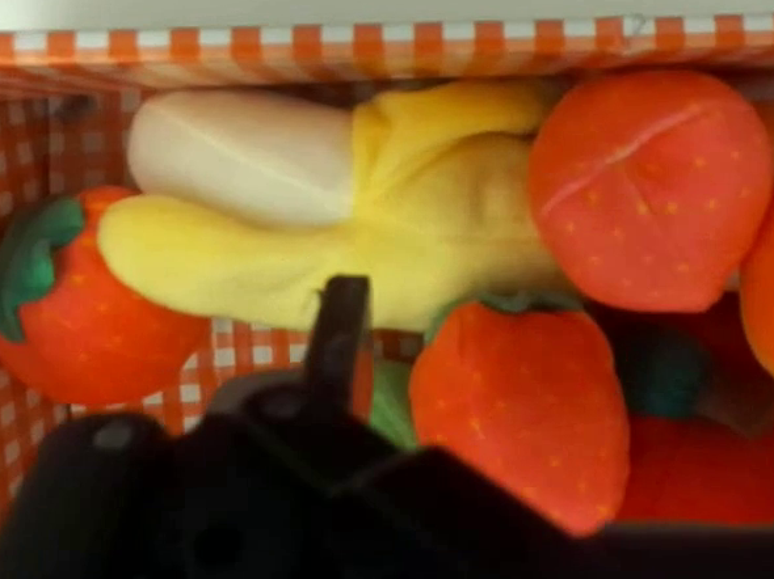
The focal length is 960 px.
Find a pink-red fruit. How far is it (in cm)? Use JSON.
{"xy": [652, 190], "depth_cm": 19.0}
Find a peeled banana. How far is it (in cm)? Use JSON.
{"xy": [281, 250], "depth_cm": 21.4}
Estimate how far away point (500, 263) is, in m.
0.216
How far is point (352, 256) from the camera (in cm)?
21.4
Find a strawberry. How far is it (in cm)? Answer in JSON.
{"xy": [522, 414], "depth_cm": 20.0}
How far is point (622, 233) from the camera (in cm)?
19.2
